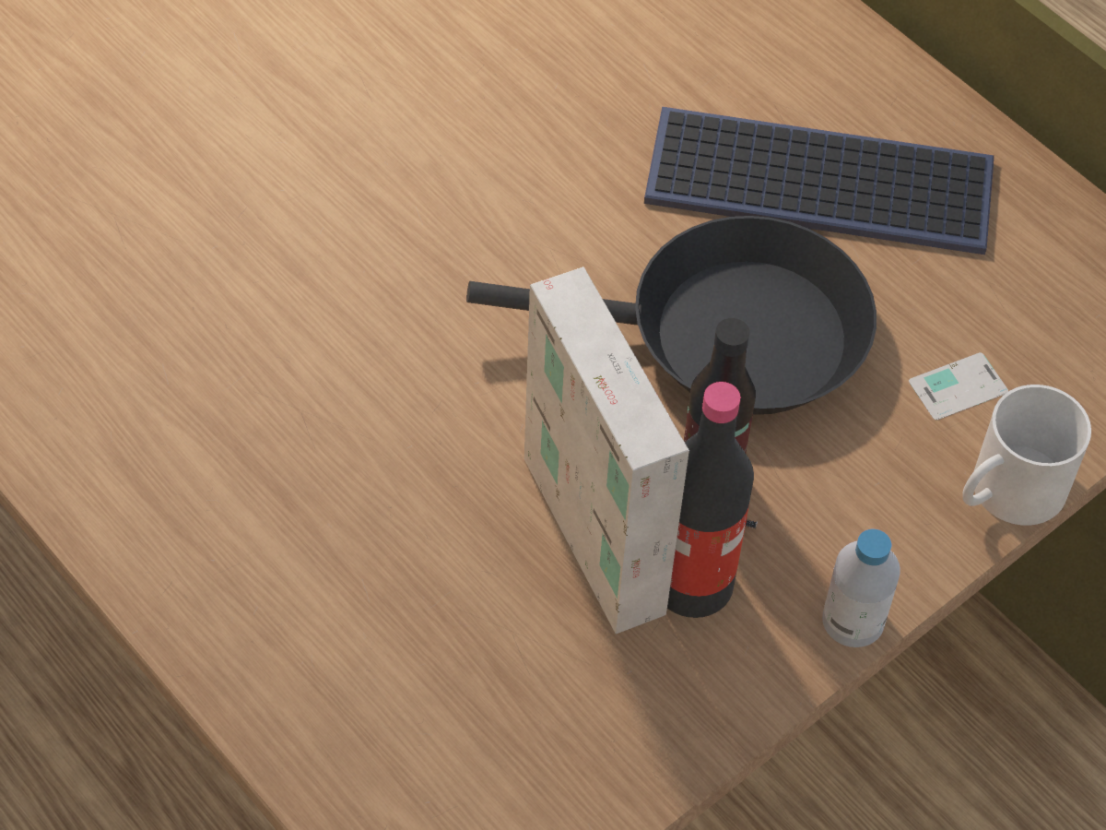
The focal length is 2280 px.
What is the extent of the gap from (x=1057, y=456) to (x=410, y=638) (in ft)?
2.13

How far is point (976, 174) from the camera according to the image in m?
2.40

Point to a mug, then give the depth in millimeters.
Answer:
(1036, 438), 2207 millimeters

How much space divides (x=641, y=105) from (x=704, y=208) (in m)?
0.16

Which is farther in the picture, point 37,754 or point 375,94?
point 37,754

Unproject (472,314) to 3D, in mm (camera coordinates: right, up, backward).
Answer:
(-81, 101, -2300)

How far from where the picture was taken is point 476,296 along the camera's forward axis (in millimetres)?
2226

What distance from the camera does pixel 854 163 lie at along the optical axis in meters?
2.41

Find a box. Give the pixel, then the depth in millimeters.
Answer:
[602,449], 1934 millimeters

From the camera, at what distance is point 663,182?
238.6 centimetres

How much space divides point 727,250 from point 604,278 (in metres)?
0.13

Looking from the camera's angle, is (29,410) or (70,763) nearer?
(29,410)

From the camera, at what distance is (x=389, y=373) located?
2.26m

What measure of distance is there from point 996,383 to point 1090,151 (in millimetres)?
331

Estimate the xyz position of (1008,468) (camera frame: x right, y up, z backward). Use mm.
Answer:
(423, -49, -2116)

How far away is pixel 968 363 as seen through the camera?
7.488 feet

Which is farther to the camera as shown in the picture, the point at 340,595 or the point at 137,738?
the point at 137,738

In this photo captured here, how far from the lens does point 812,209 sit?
2.37 metres

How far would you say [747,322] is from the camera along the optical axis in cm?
230.0
